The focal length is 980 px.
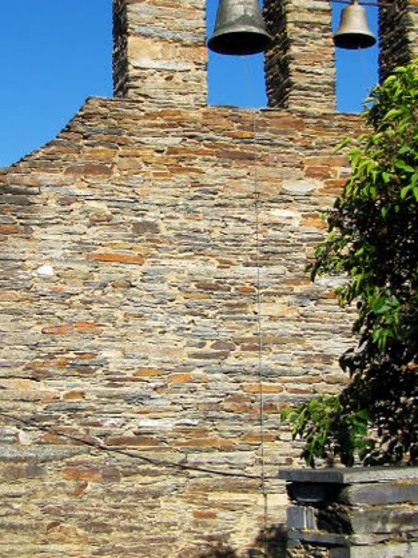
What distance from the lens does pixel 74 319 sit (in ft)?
29.4

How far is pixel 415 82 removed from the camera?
20.7 ft

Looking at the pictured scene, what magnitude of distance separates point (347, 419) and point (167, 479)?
131 inches

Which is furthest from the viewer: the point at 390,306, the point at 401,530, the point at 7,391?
the point at 7,391

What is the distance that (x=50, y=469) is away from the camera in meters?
8.74

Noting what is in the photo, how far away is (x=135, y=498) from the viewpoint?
351 inches

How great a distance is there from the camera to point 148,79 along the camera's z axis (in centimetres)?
938

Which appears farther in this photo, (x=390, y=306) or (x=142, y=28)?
(x=142, y=28)

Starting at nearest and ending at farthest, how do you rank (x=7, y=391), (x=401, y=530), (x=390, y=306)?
(x=401, y=530) < (x=390, y=306) < (x=7, y=391)

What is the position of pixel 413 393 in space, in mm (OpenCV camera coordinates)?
(1307, 730, 6334)

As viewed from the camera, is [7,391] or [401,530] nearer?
[401,530]

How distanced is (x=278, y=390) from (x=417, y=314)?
3.36 m

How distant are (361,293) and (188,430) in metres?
3.19

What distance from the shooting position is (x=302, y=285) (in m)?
9.58

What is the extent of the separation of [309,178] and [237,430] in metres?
2.58

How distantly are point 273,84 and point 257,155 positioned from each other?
95 cm

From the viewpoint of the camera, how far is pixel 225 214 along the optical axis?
373 inches

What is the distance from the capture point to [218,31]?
8988mm

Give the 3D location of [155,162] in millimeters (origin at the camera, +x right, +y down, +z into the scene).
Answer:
(-513, -1123, 9321)

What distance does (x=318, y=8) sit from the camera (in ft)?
32.3

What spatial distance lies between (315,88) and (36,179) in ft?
9.74

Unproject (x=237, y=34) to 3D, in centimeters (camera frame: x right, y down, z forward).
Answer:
(26, -224, 889)

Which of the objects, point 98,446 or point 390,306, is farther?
point 98,446
